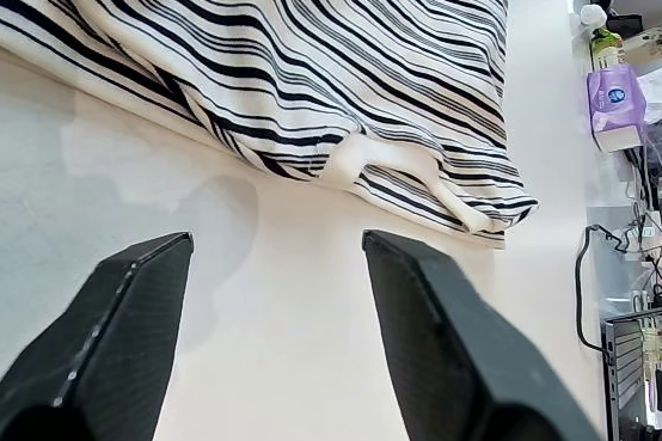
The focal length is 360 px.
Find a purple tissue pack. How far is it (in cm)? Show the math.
Position in the image: (617, 100)
Edge pixels: (614, 66), (621, 148)
Size in pixels = √((621 - 614)² + (148 - 66)²) = 82 px
Real size ≈ 14.4 cm
Depth = focal length × real size / size in pixels = 360 × 14.4 / 82 = 63.2 cm
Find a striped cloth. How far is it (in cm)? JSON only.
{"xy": [273, 35], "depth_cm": 15.0}
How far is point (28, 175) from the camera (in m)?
0.10
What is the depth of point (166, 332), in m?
0.09
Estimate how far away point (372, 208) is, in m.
0.20
